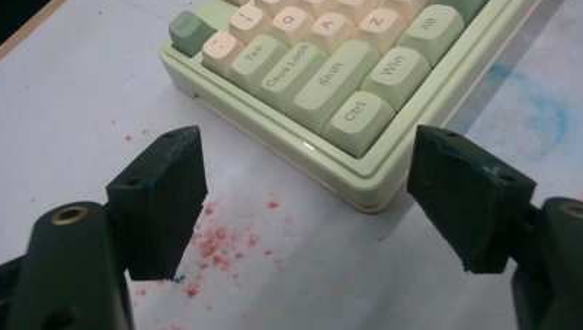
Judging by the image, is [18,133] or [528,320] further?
[18,133]

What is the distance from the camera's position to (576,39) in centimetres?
12.8

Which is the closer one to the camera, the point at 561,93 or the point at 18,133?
the point at 561,93

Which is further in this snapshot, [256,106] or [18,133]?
[18,133]

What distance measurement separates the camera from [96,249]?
0.063m

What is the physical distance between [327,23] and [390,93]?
46mm

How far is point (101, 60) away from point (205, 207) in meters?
0.176

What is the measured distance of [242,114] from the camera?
0.139 metres

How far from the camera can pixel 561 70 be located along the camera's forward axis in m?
0.125

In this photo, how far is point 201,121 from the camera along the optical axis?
0.178 meters

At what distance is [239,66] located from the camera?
5.47 inches

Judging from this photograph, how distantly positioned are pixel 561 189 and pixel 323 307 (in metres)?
0.092

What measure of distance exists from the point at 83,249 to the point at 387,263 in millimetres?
94

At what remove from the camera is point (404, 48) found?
11.8cm

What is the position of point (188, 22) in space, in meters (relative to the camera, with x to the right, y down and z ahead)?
(-0.051, -0.071, 0.157)

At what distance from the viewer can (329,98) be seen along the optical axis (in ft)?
0.389

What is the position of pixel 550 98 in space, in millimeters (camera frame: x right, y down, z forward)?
(100, -26, 121)

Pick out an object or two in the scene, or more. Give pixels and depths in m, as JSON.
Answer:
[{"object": "white table", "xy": [70, 124], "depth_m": 0.217}, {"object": "Ctrl key", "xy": [354, 122], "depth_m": 0.111}]
